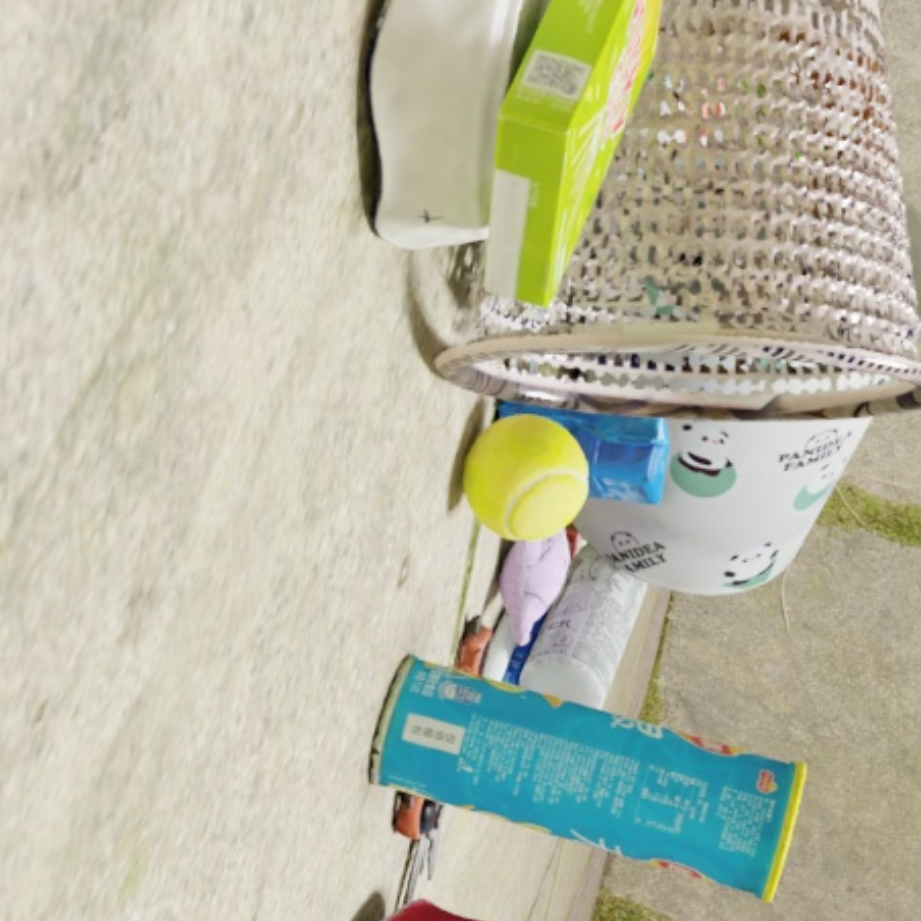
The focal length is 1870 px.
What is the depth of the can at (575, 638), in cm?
127.8
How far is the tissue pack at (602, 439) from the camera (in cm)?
107.8
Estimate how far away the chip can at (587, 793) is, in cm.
94.6
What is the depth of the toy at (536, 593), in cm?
120.9
